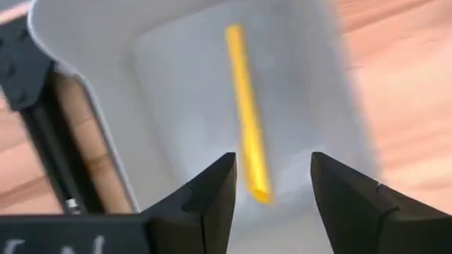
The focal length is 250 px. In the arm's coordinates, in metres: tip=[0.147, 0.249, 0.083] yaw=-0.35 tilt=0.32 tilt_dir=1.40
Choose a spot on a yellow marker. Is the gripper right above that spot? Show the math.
Yellow marker: pixel (247, 138)
Going straight down, the gripper lands at: (273, 142)
Gap right in the picture ~ -0.020 m
Gap up in the picture ~ 0.003 m
Picture right, in the arm's axes = (cos(yaw), sin(yaw)) = (cos(-0.35), sin(-0.35)) = (0.939, -0.343)
Picture up, in the arm's axes = (-sin(yaw), cos(yaw)) = (0.343, 0.939)
Move = gap right * picture right + gap up * picture up = -0.020 * (0.939, -0.343) + 0.003 * (0.343, 0.939) = (-0.018, 0.010) m
Target = tip + move = (0.147, 0.249) + (-0.018, 0.010) = (0.129, 0.259) m
Length of the move = sqrt((-0.018)**2 + 0.010**2) = 0.021 m
Lined up (within 0.02 m)? 0.021 >= 0.02, so no
